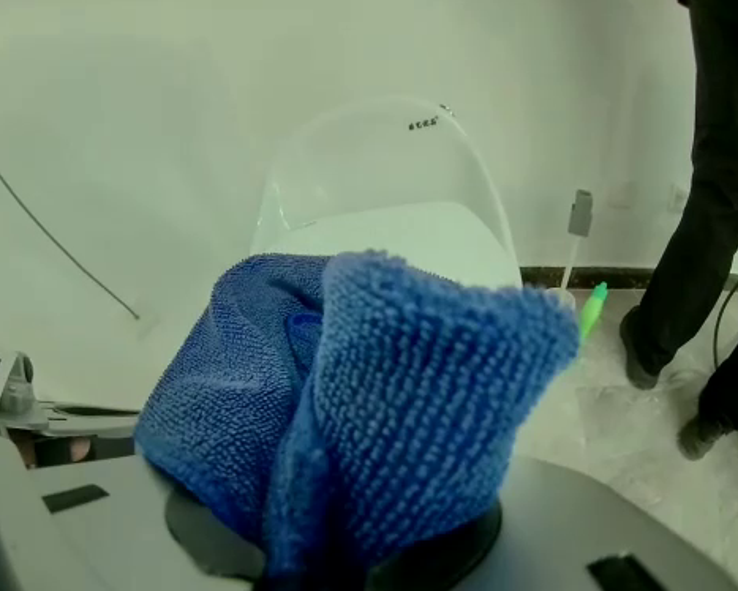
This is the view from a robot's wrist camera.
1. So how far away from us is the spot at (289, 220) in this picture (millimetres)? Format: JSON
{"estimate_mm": 428}
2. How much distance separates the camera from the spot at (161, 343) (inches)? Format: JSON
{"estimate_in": 19.7}
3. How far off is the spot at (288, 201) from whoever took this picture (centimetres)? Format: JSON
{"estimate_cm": 42.2}
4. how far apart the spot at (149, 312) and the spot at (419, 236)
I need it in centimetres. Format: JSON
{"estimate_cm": 67.2}
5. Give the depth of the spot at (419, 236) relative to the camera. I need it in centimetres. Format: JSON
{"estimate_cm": 29.6}
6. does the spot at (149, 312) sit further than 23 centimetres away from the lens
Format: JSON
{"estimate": true}
